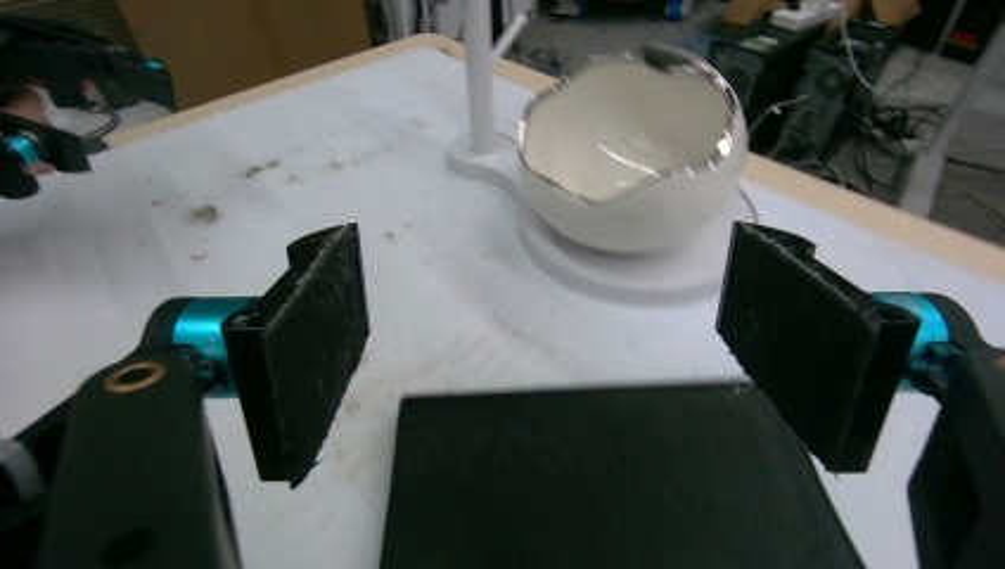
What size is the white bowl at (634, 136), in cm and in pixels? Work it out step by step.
Actual size ≈ 12.5 cm
Opposite edges: (538, 212), (733, 94)
Size in pixels = √((733 − 538)² + (212 − 94)²) = 228 px
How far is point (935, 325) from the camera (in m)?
0.079
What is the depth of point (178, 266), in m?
0.362
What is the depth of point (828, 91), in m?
1.416
